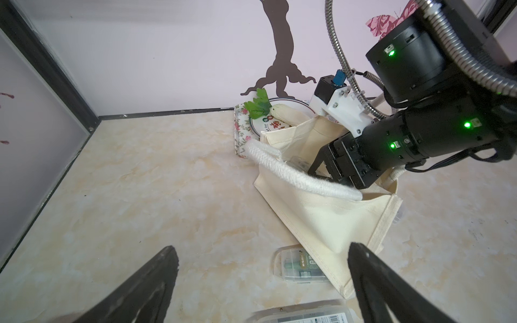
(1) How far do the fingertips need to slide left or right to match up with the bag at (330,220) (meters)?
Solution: 0.091 m to the right.
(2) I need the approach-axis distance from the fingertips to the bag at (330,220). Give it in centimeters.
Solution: Approx. 11.1 cm.
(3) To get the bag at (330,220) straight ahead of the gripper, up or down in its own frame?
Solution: Down.
